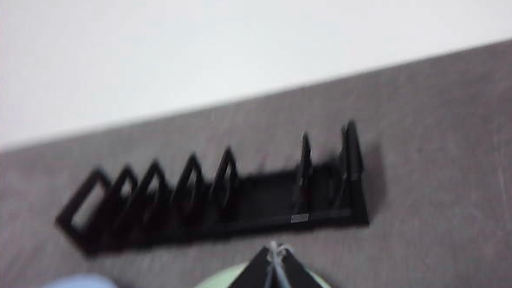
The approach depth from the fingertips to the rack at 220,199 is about 14.9 in.
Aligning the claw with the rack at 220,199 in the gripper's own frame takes 3.1 in left and 5.8 in down.
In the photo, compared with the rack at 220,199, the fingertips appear lower.
